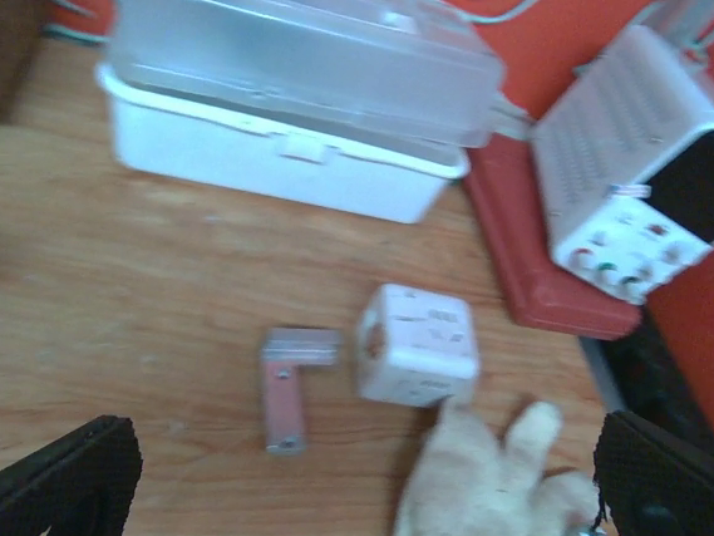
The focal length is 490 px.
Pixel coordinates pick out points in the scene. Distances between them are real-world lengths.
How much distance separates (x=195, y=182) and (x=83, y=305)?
0.131 meters

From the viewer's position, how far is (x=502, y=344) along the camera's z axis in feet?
1.246

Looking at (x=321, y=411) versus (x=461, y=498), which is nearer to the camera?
(x=461, y=498)

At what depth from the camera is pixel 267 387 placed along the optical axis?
0.280m

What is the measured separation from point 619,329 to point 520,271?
0.106 metres

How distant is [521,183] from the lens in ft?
1.520

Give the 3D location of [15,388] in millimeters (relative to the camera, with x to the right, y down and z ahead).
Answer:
(-169, 60, 241)

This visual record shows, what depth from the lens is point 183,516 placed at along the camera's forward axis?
0.231m

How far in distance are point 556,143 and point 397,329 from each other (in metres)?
0.290

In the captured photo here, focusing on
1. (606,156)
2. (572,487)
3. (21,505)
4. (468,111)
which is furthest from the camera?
(606,156)

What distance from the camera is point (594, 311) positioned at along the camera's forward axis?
0.390 m

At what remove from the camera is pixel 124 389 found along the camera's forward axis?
0.849 ft

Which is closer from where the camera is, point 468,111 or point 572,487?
point 572,487

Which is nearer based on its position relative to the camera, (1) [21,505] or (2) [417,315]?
(1) [21,505]

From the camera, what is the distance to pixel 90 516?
84mm

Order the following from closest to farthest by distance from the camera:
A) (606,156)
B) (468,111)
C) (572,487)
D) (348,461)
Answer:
(348,461) < (572,487) < (468,111) < (606,156)

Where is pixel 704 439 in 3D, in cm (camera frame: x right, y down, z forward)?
(26.8, 13.2, 36.8)

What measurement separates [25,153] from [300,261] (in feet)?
0.662

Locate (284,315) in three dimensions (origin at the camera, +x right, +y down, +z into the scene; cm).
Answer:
(-4.8, 3.2, 32.5)

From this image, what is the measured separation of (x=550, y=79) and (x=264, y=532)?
516 millimetres

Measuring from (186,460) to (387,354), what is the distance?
0.384 feet

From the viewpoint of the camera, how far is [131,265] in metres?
0.308

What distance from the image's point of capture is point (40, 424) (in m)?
0.235
